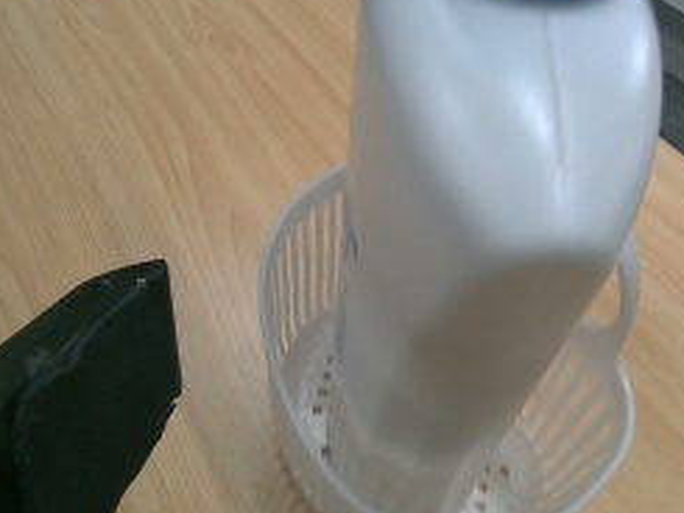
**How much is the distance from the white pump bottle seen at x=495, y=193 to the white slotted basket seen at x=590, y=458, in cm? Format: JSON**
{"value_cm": 13.1}

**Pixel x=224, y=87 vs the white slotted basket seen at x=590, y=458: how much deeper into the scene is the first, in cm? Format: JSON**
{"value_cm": 21.6}

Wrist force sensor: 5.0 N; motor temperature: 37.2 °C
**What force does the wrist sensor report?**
The wrist sensor reports a force of 5.0 N.

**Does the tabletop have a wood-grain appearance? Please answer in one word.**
Yes

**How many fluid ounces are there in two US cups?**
16 US fluid ounces

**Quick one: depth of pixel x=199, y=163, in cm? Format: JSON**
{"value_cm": 35.4}

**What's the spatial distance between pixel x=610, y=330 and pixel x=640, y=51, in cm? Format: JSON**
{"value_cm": 10.7}

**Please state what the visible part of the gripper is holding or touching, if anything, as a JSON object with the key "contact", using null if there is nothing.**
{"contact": null}

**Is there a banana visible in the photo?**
No, there is not.

